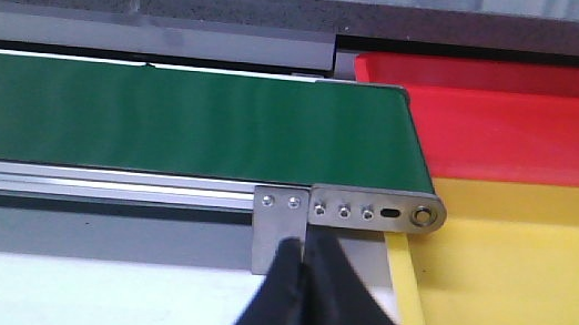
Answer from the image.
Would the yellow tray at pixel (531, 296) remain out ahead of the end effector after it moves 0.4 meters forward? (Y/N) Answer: N
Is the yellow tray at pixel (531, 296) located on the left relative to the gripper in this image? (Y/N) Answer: N
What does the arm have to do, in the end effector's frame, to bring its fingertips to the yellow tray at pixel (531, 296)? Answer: 0.143 meters right / 0.150 meters down / 0.187 meters forward
